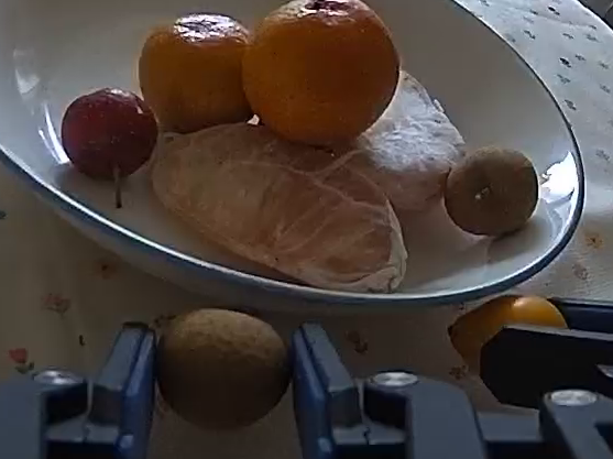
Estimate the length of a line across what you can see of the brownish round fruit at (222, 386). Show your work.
Actual size ~ 2.1 cm
Endpoints: (222, 309), (222, 432)
Size in the image = 432 - 309 = 123 px
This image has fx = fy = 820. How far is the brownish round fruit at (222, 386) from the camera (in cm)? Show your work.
Distance from the camera = focal length * actual size / size in the image = 820 * 2.1 / 123 = 14.0 cm
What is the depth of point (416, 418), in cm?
9.0
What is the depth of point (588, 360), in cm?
15.7
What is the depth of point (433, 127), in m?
0.257
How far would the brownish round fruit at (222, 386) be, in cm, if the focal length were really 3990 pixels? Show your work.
Distance from the camera = focal length * actual size / size in the image = 3990 * 2.1 / 123 = 68.1 cm
